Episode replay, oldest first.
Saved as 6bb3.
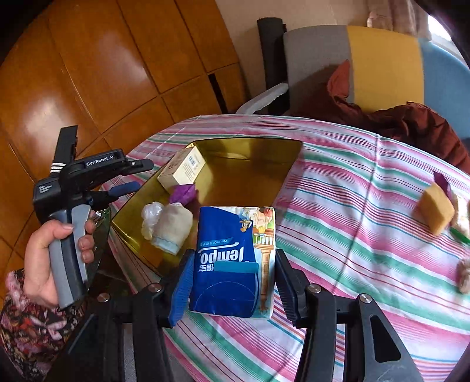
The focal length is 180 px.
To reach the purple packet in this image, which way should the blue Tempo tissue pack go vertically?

up

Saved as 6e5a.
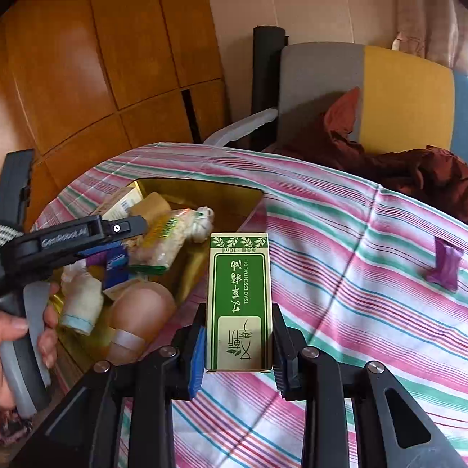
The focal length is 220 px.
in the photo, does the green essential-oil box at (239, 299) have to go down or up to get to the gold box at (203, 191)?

up

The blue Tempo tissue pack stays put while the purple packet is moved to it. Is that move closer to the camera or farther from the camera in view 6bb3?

closer

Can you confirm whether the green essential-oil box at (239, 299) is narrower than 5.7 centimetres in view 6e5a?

yes

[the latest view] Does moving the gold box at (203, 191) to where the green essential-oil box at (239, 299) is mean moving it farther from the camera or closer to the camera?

closer

